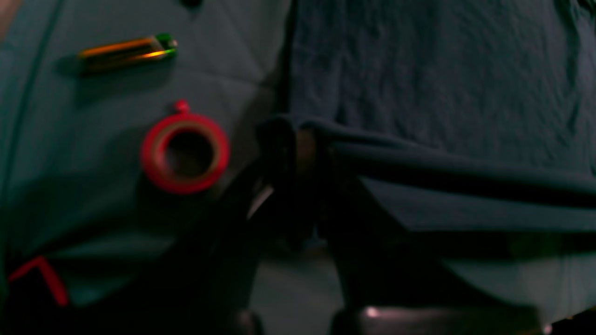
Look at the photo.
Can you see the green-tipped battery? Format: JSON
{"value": true}
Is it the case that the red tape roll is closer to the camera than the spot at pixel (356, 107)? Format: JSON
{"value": true}
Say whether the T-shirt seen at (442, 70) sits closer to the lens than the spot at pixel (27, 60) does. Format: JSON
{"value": false}
